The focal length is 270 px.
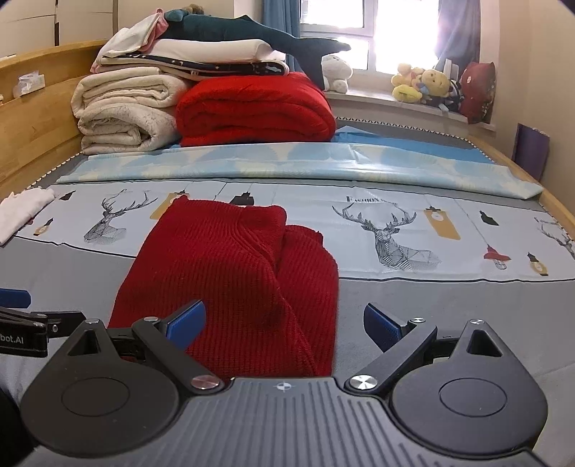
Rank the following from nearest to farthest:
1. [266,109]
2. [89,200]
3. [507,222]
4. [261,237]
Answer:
[261,237] → [507,222] → [89,200] → [266,109]

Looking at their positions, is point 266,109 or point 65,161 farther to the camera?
point 65,161

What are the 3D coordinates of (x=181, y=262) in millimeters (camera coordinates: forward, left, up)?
(287, 115, -23)

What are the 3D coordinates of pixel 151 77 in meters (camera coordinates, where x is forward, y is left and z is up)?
(0.810, 0.513, 0.633)

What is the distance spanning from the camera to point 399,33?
150.5cm

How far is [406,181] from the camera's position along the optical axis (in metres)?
0.669

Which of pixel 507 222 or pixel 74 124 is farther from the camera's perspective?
pixel 74 124

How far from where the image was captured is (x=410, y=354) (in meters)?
0.068

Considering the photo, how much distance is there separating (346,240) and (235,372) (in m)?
0.327

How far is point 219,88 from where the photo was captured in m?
0.778

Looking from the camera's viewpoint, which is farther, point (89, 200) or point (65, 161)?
point (65, 161)

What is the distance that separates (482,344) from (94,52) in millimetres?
1706

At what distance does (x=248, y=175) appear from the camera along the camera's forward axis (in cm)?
69.6

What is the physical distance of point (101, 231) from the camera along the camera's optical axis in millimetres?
500

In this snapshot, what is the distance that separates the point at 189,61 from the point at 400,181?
0.866 metres

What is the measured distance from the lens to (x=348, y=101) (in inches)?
47.68

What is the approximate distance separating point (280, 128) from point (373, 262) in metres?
0.630

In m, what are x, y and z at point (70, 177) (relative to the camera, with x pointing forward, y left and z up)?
(0.750, 0.799, 0.238)

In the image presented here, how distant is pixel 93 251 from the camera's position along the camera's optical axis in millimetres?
446

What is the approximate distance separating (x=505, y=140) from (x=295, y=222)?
1382mm

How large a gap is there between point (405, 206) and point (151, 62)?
41.11 inches

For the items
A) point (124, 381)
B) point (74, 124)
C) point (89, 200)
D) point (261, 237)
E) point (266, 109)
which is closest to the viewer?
point (124, 381)

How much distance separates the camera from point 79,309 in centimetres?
32.9
